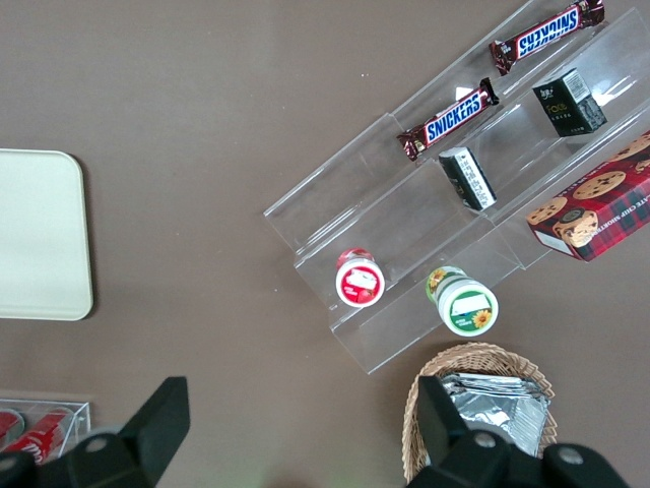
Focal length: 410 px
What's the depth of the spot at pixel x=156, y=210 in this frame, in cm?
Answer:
59.9 centimeters
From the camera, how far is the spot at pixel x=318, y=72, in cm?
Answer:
55.9 centimeters
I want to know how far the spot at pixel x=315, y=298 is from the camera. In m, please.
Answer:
0.629 meters
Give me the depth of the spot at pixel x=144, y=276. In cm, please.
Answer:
61.8 centimeters
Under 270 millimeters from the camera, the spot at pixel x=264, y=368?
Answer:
no
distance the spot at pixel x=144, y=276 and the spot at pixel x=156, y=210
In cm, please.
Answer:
10.4 centimeters
